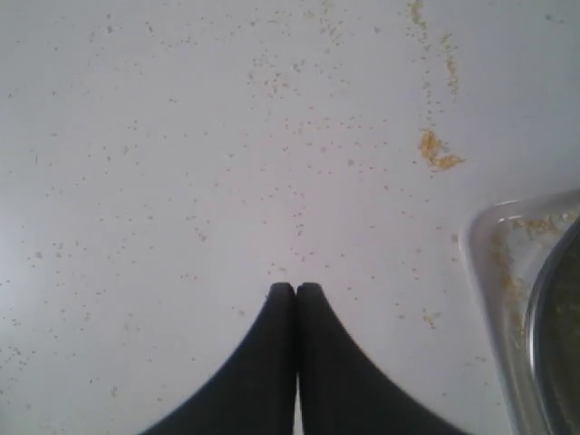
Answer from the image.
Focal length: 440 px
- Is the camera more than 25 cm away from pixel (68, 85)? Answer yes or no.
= yes
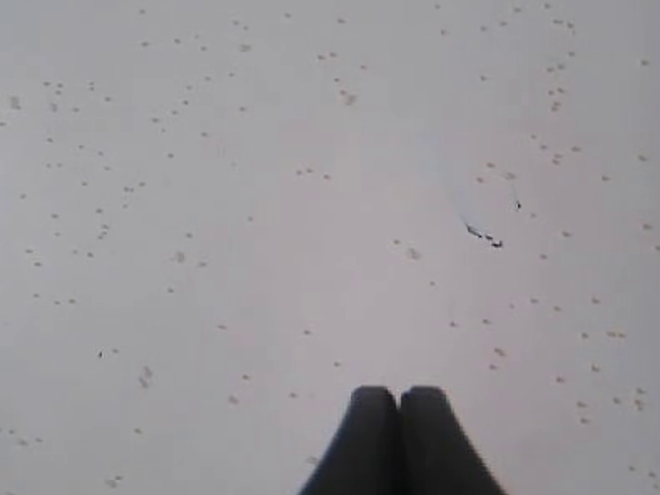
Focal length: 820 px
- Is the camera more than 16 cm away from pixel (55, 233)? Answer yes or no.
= yes
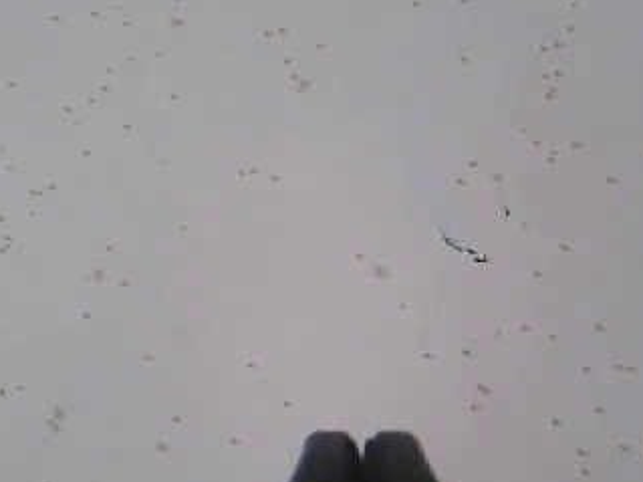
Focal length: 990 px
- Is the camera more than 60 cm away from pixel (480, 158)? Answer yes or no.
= no
